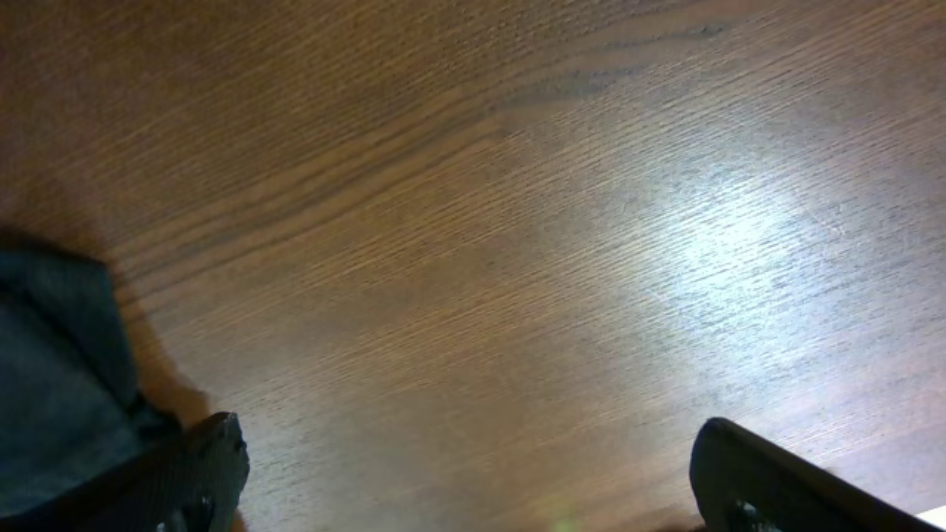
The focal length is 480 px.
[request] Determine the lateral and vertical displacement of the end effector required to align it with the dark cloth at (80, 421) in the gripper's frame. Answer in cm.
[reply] The in-plane displacement from the gripper axis to the dark cloth at (80, 421) amounts to 21.5 centimetres left and 11.7 centimetres down.
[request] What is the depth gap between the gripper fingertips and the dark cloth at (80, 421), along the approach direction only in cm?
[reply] The dark cloth at (80, 421): 12.9 centimetres.
